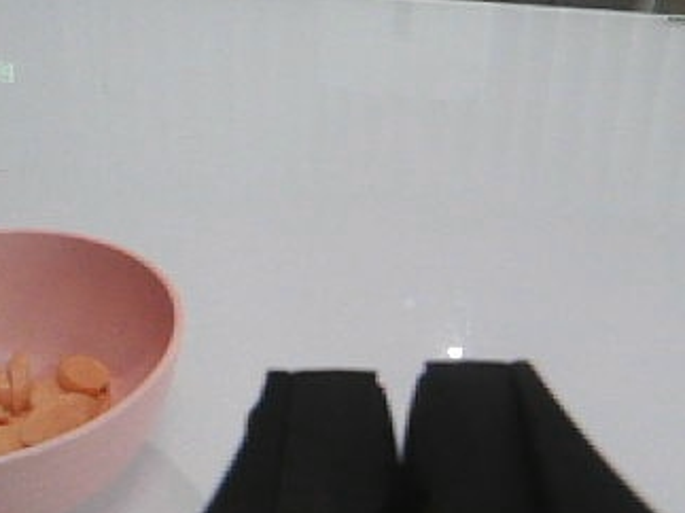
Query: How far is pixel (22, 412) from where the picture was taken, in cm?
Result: About 39.1 cm.
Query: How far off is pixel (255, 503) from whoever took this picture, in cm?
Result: About 9.3 cm.
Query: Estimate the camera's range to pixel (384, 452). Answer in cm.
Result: About 10.2 cm.
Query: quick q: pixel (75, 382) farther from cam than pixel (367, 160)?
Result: Nope.
